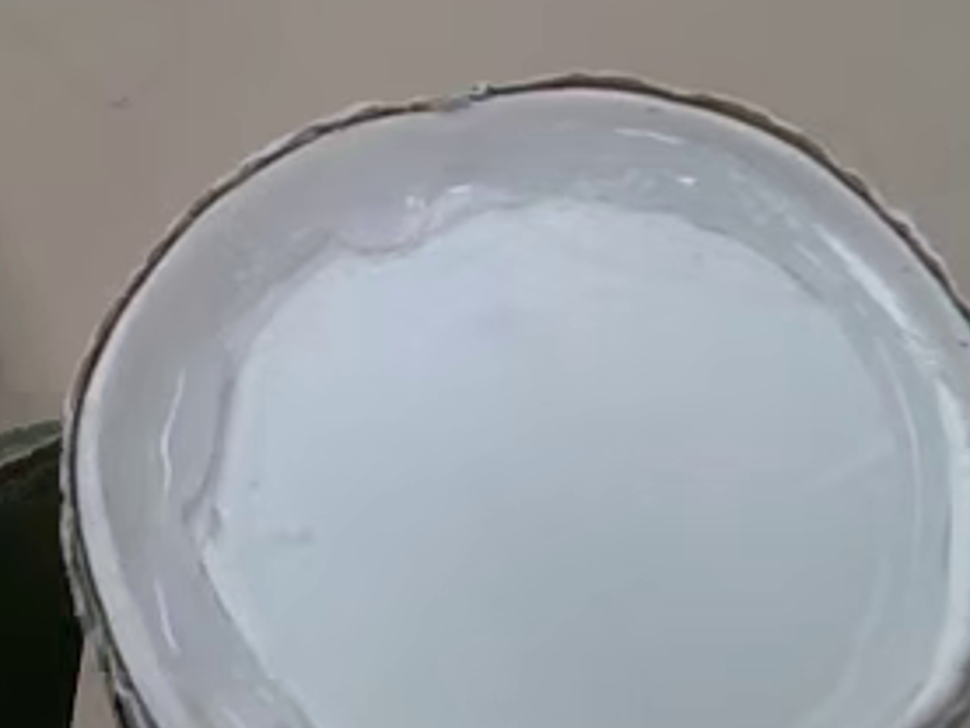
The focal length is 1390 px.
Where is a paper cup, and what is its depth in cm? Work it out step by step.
Pixel: (558, 481)
Opposite edges: (78, 379), (963, 711)
Span in pixels = √((963 - 78)² + (711 - 379)²) = 945 px
Physical span ≈ 5.1 cm
Distance from the camera = focal length · physical span / span in pixels = 1390 · 5.1 / 945 = 7.5 cm
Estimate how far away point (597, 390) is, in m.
0.079
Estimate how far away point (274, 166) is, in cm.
8.7
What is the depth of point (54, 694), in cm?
9.0
